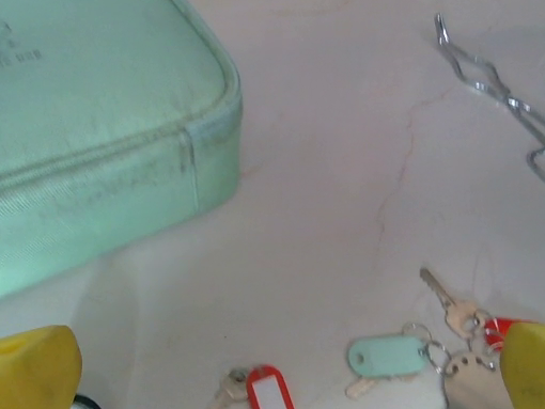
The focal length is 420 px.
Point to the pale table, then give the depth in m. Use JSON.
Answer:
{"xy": [314, 147], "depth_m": 0.353}

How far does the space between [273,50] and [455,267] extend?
27.2 cm

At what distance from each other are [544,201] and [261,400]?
11.10 inches

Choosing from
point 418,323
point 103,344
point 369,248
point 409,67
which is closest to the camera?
point 103,344

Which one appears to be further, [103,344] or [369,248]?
[369,248]

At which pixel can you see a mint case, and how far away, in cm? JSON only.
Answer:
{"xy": [68, 116], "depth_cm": 22.6}

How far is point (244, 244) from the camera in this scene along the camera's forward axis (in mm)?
294

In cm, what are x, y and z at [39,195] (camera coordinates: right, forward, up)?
(-11.5, 20.9, 0.4)

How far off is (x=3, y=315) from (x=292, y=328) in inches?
6.74

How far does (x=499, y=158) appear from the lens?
14.53 inches

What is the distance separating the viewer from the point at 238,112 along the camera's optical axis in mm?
256

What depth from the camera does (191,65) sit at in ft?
0.85

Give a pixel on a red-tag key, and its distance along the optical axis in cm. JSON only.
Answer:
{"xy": [274, 407], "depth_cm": 23.6}

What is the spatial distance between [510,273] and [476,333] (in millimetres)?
59

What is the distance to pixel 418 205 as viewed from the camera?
1.078ft

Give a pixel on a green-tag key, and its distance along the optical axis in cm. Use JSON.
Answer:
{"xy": [387, 355], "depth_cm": 25.9}

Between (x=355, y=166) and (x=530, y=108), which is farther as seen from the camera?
(x=530, y=108)

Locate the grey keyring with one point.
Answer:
[472, 405]

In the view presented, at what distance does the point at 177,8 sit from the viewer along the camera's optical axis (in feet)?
0.97

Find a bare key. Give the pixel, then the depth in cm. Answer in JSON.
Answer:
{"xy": [451, 307], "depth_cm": 28.2}

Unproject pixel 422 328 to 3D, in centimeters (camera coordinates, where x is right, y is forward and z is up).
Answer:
(9.7, 27.1, -8.0)

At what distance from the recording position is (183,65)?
0.26m

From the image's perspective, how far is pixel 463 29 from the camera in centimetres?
48.8
